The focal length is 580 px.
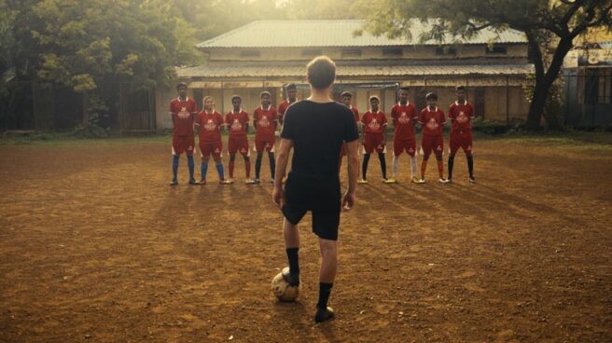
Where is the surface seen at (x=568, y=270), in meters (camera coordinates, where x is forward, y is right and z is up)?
(5.99, 2.71, -1.03)

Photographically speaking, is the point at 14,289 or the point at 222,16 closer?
the point at 14,289

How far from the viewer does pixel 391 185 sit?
12.4 m

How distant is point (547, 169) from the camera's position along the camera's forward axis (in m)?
14.8

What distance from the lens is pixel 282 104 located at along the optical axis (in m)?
13.1

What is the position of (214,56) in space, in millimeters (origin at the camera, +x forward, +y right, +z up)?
(36906, -5851, 7336)

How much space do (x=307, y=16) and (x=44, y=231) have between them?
6664cm

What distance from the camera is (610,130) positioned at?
28.2m

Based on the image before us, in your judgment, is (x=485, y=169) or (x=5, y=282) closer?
(x=5, y=282)

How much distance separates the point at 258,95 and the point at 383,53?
8.76 metres

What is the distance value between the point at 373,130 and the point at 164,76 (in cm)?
2073

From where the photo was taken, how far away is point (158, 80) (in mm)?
30828

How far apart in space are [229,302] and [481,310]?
7.15ft

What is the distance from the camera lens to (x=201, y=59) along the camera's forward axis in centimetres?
4769

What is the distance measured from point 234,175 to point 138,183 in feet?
7.74

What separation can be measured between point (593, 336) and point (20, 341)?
4288 millimetres

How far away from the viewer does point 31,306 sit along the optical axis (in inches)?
200

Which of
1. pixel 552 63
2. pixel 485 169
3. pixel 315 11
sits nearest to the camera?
pixel 485 169

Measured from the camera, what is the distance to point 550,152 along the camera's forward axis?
19.4 meters

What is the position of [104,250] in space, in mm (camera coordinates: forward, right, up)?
(7043, -2443, -958)

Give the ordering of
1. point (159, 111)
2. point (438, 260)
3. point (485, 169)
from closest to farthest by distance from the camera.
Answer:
1. point (438, 260)
2. point (485, 169)
3. point (159, 111)

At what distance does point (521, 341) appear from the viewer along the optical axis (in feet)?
14.0
